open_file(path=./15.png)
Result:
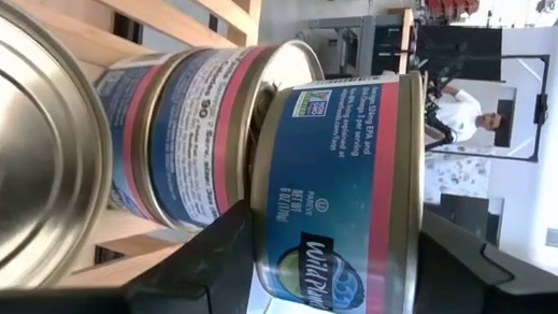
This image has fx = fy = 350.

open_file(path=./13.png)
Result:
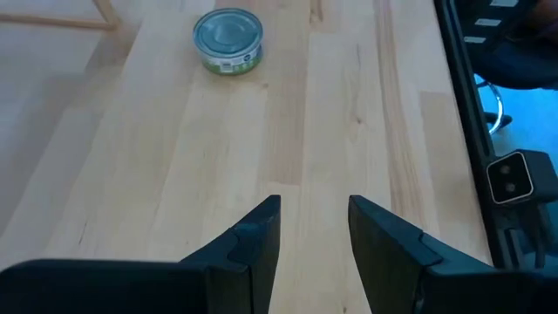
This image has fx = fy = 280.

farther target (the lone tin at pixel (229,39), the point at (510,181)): The lone tin at pixel (229,39).
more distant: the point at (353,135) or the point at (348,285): The point at (353,135).
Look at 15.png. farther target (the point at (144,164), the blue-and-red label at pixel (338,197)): The point at (144,164).
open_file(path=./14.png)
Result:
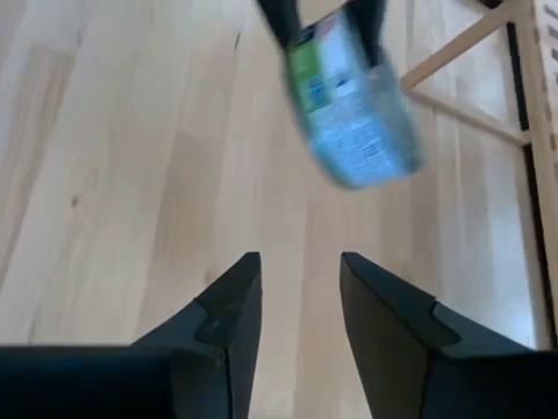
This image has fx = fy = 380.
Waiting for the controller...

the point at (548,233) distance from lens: 29.2 cm.
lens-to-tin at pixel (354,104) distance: 15.0 cm.
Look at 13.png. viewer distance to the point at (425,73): 36.4 cm.
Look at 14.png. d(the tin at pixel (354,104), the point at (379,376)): 10.1 cm.
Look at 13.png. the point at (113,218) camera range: 27.4 cm.
